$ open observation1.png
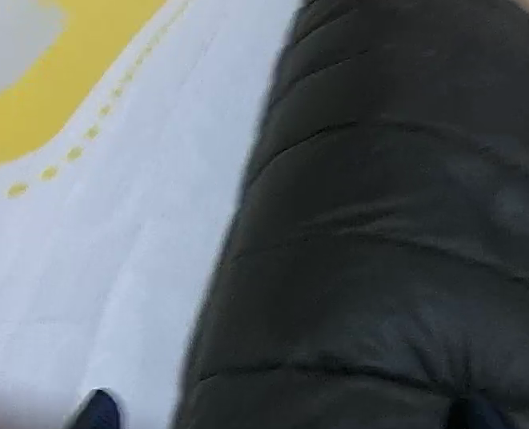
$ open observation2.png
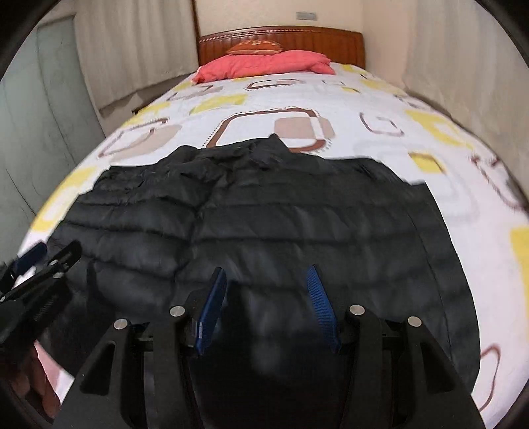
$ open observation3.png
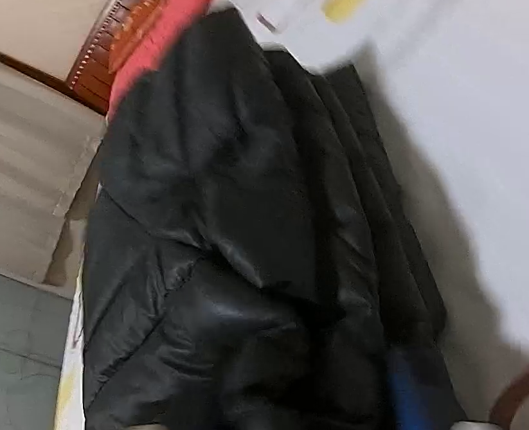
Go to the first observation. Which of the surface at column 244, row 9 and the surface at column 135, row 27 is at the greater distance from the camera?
surface at column 244, row 9
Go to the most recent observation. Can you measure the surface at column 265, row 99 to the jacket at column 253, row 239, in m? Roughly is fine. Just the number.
0.06
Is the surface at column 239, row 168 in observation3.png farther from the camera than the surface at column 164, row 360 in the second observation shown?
yep
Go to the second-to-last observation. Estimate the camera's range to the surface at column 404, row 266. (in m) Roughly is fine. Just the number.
0.14
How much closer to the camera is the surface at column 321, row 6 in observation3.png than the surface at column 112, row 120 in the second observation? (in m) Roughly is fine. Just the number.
1.21
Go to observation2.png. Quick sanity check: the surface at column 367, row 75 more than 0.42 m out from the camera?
yep
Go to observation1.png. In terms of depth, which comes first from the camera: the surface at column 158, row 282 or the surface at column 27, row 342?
surface at column 27, row 342
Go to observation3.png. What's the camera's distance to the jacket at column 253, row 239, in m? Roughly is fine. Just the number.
0.11
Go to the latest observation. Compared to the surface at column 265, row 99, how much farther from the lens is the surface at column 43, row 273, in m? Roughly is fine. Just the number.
2.22
